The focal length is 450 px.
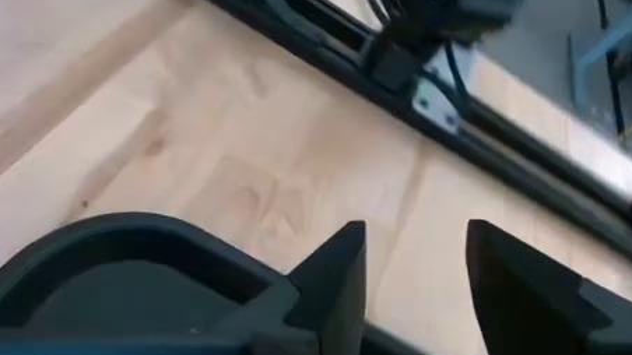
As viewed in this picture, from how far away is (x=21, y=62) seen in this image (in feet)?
1.03

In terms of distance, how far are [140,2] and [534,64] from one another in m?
2.44

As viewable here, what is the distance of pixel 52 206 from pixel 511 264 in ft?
0.89

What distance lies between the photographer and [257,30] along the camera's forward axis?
409mm

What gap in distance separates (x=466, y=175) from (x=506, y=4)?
160mm

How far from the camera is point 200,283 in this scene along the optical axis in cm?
27.9

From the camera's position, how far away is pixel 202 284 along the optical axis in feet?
0.91

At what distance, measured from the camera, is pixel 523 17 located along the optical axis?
259.2 cm

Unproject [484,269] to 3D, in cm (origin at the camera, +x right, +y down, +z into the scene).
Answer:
(3.4, 1.8, 8.7)

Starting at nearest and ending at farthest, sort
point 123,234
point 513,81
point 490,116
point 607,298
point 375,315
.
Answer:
point 607,298
point 123,234
point 375,315
point 490,116
point 513,81

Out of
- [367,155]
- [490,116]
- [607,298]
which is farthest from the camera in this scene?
[490,116]

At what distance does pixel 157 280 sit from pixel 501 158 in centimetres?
32.1

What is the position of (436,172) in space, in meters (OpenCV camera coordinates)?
(0.112, -0.004, 0.405)

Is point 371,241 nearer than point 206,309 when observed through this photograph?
No

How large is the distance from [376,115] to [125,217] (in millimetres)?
235

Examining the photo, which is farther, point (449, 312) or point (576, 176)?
point (576, 176)

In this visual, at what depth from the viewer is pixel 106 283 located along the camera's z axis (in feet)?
0.86

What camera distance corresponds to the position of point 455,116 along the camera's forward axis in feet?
1.37

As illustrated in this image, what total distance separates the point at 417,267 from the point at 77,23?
31.0cm

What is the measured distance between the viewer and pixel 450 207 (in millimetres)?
389

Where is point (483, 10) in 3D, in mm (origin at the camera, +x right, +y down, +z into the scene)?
(125, -125, 318)

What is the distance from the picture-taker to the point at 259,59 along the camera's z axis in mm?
394

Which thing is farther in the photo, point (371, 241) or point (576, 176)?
point (576, 176)
